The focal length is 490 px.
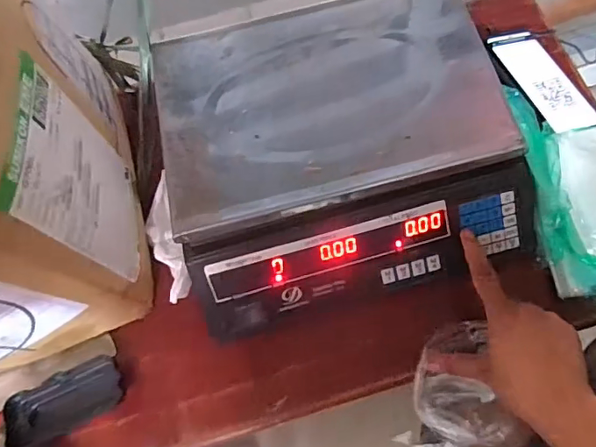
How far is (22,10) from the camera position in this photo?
0.413m

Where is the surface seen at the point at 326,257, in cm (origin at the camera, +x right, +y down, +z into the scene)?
(2.9, 3.2, 48.6)

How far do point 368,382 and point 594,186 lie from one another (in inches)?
12.18

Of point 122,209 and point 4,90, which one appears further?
point 122,209

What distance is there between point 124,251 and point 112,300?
0.049 m

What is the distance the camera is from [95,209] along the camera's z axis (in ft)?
1.507

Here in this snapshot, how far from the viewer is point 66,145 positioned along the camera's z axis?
43.1cm

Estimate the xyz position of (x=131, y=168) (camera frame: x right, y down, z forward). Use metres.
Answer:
(-0.193, -0.066, 0.600)

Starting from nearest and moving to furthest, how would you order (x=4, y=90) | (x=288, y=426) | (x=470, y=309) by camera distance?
(x=4, y=90) < (x=470, y=309) < (x=288, y=426)

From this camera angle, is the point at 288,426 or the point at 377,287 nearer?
the point at 377,287

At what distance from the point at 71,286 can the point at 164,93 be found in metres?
0.211

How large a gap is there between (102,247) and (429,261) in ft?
1.014

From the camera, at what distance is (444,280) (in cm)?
49.4

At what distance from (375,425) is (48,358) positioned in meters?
0.546

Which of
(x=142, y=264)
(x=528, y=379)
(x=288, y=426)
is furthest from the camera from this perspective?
(x=288, y=426)

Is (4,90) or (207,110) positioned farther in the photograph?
(207,110)

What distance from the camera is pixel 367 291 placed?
500 mm

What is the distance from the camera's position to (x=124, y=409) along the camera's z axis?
21.35 inches

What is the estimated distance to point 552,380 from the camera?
15.54 inches

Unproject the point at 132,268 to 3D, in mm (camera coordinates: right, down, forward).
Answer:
(-164, 44, 521)

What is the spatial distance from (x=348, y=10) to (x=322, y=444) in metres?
0.707

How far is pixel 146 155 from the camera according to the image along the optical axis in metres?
0.587

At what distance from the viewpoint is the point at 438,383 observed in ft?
1.531
